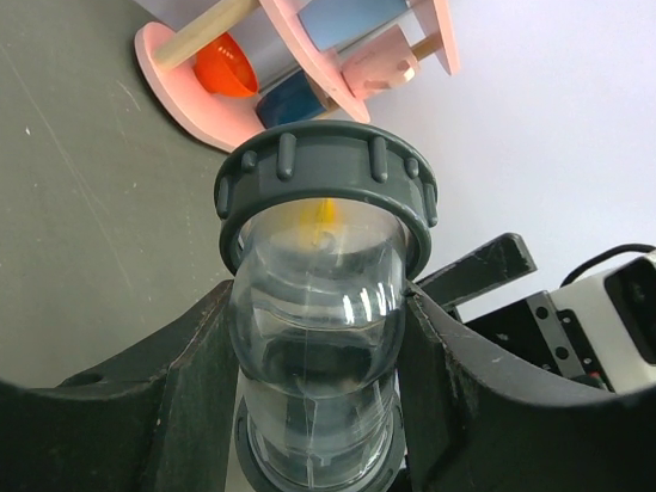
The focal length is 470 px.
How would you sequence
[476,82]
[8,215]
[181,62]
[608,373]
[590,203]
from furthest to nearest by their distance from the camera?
[476,82] > [590,203] > [181,62] > [8,215] > [608,373]

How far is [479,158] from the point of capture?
84.9 centimetres

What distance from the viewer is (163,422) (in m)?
0.078

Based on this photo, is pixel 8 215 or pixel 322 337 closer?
pixel 322 337

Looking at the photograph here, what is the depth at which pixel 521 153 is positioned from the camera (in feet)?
2.698

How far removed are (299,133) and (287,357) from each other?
0.058 meters

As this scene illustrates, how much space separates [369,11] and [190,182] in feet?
1.039

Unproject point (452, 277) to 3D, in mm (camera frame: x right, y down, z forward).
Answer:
(59, 15, 226)

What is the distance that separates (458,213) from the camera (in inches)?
33.77

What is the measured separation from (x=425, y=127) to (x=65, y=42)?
62.7 cm

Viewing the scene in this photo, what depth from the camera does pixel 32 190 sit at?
34.7 cm

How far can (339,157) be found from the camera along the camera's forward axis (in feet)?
0.379

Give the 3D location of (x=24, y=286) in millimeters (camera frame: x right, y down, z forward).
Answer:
(-205, 27, 308)

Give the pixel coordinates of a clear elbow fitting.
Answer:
(316,338)

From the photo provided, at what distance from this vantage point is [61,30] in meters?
0.463

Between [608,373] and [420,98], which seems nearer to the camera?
[608,373]

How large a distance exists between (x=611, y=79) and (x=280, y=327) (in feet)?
2.855

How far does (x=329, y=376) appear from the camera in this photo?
0.122 metres
